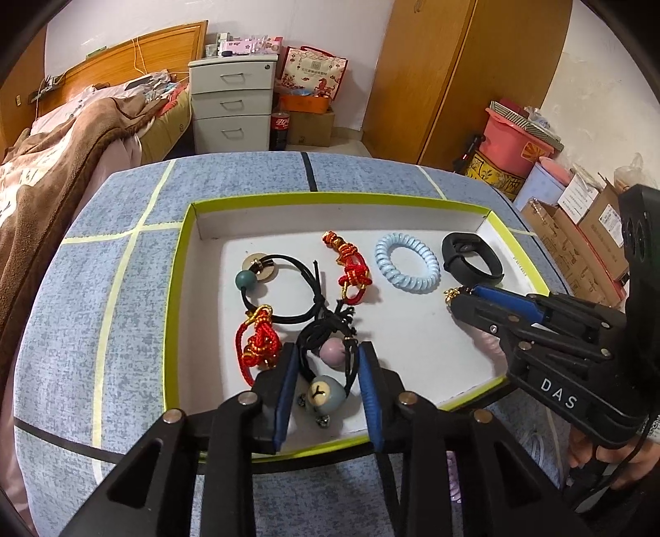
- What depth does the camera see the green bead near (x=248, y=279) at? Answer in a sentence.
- The depth is 142 mm.
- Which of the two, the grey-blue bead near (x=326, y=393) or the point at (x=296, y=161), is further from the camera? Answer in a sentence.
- I think the point at (x=296, y=161).
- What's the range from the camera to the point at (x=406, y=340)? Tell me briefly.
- Looks like 147 mm.
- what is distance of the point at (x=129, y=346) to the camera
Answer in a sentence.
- I'd say 113 mm.
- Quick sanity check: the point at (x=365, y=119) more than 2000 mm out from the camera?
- No
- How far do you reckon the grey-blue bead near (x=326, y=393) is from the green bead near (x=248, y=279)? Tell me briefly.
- 77 mm
